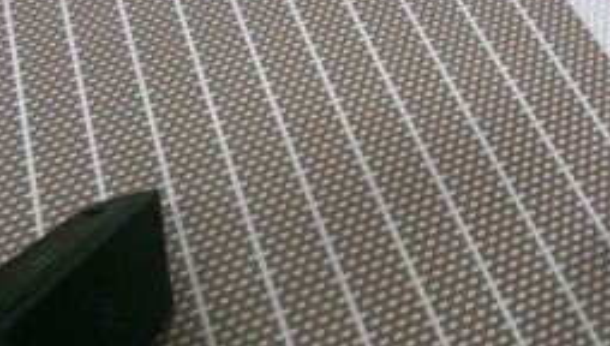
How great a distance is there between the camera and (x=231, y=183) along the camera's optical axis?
0.355 ft

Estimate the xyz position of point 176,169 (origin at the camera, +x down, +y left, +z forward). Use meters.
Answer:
(-0.001, 0.026, 0.111)

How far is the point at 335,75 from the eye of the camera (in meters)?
0.118

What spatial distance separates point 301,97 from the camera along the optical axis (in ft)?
0.381

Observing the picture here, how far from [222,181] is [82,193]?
0.028 m

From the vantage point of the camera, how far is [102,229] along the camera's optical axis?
7.4 cm

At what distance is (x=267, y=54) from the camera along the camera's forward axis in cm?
12.3

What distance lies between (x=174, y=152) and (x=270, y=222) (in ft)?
0.086

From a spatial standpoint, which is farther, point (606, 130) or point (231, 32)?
point (231, 32)

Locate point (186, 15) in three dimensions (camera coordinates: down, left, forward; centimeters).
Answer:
(-3.7, 2.8, 13.0)

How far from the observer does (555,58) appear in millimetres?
115

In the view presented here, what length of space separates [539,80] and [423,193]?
0.039 meters

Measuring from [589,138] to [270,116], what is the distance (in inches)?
2.70

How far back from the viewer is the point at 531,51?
4.57 inches

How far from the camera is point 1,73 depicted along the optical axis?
12.7cm

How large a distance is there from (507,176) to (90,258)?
77 millimetres

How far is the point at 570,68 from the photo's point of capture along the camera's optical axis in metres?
0.113

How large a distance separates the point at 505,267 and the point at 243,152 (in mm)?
57

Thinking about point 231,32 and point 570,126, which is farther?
point 231,32

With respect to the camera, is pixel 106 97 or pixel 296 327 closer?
pixel 296 327

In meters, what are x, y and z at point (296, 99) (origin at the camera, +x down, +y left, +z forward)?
(-0.016, 0.001, 0.116)
